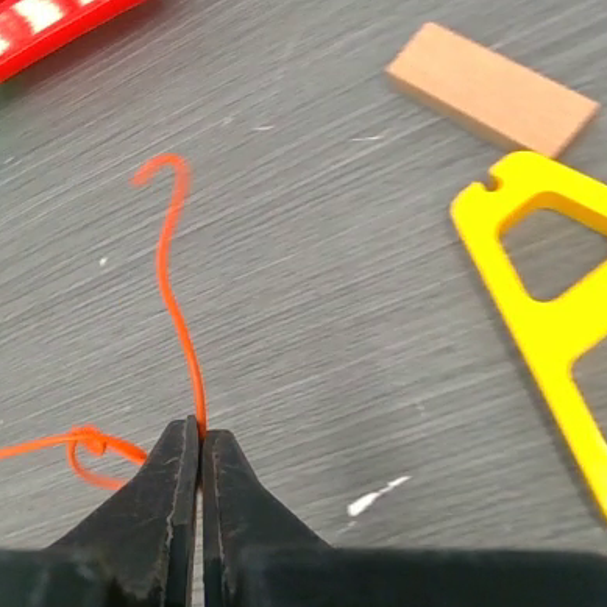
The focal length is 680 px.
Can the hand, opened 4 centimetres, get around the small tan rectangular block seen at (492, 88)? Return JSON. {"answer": true}
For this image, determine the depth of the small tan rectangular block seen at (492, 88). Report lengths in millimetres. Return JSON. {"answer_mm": 250}
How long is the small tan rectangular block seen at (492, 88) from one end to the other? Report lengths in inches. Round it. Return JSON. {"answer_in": 3}
